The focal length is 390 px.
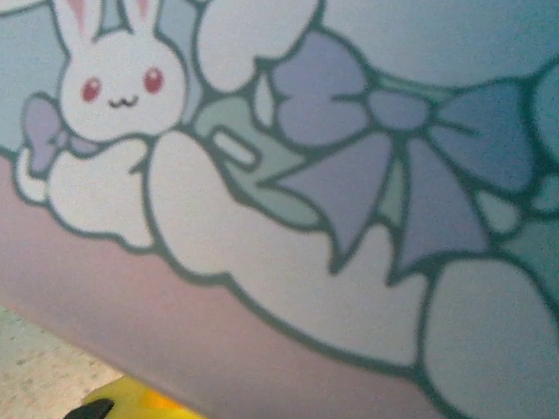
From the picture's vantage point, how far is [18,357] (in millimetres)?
173

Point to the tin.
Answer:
(360,168)

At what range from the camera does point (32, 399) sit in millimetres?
172

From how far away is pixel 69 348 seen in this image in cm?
16.3

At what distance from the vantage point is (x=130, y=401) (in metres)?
0.063

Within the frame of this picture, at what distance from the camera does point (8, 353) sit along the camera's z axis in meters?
0.175

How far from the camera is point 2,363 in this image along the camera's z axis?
17.7cm

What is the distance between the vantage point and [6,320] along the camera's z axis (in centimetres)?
17.4
